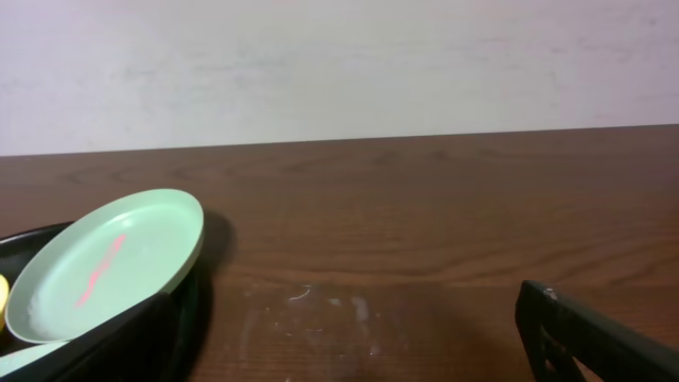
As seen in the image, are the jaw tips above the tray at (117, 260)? No.
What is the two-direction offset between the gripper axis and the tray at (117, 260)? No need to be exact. Left: 0.23 m / down: 0.14 m.
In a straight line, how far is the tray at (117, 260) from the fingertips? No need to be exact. Approximately 0.35 m.
